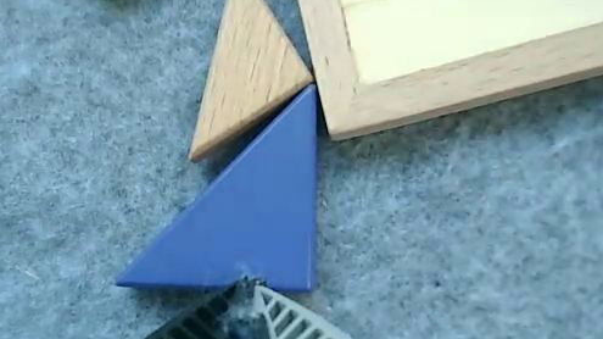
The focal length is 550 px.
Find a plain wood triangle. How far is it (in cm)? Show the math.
Location: (250, 65)
Edges: (212, 59), (311, 82)
Apparent span = sqrt((311 - 212)**2 + (82 - 59)**2) = 102 px
Real span ~ 2.3 cm
Distance = focal length * real span / apparent span = 550 * 2.3 / 102 = 12.4 cm
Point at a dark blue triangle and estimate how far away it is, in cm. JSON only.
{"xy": [250, 220], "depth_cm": 12.2}
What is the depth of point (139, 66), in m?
0.138
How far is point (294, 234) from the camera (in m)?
0.121
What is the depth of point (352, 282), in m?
0.127
